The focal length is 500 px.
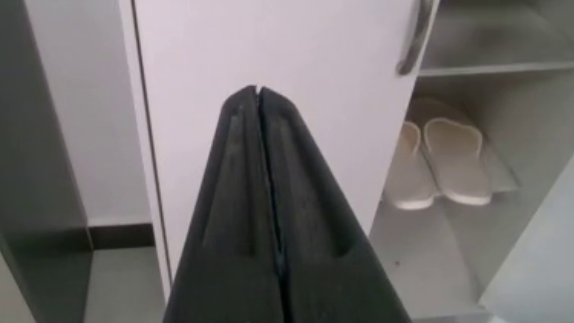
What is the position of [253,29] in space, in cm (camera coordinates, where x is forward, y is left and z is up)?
(38.3, 2.7, 10.2)

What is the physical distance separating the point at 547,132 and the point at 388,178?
190 mm

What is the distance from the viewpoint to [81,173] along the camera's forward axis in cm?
81.6

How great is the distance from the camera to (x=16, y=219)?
0.553m

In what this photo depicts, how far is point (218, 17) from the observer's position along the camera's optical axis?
1.215 ft

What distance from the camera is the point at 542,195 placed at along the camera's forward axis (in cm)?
64.2

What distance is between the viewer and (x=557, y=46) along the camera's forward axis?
57.9 cm

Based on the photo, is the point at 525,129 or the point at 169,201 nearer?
the point at 169,201

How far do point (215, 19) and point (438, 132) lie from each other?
1.450 feet

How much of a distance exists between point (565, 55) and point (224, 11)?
0.397 meters

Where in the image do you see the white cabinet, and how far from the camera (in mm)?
(288, 5), 374 mm

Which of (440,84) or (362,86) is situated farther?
(440,84)

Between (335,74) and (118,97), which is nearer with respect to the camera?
(335,74)

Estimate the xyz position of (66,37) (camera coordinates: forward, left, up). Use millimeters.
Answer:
(637, 301, 169)

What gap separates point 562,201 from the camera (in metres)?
0.624

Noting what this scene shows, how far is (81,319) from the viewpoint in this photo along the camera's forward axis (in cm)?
82.7

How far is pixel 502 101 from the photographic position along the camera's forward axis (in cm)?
72.3

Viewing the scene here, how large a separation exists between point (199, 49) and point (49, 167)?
41.5 centimetres
